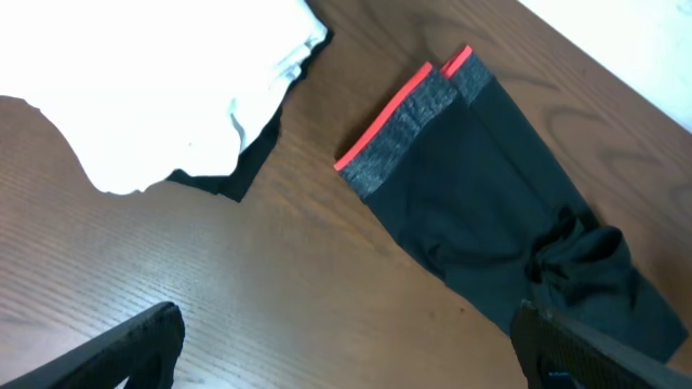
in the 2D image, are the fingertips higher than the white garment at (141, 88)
No
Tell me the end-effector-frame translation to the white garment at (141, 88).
Left: 0.150 metres, then up: 0.031 metres, then forward: 0.189 metres
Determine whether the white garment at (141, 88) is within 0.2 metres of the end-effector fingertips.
No
